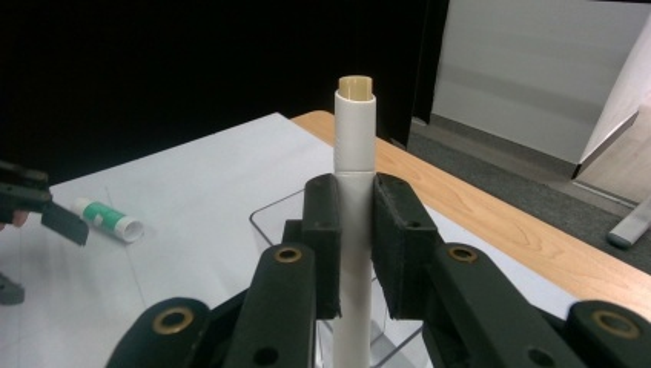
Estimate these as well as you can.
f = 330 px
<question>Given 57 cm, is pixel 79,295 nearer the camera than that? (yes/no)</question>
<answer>Yes</answer>
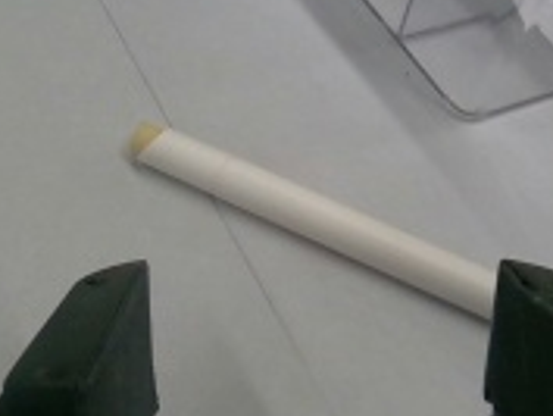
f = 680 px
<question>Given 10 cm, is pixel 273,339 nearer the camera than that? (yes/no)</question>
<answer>No</answer>
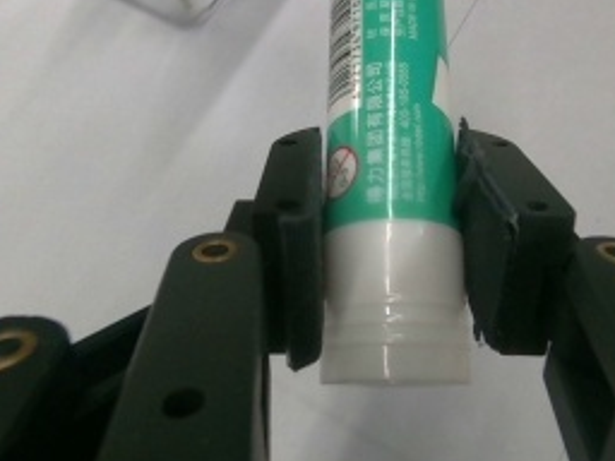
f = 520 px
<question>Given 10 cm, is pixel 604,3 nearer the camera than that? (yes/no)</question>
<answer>No</answer>
